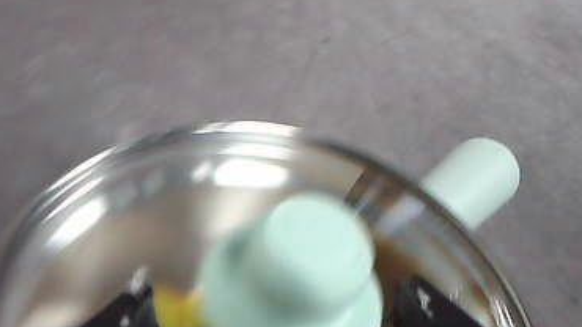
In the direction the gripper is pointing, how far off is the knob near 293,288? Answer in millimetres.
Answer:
41mm.
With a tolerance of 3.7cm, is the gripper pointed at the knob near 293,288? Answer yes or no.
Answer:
Yes.
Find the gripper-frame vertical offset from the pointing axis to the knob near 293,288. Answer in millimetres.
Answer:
Down: 23mm.
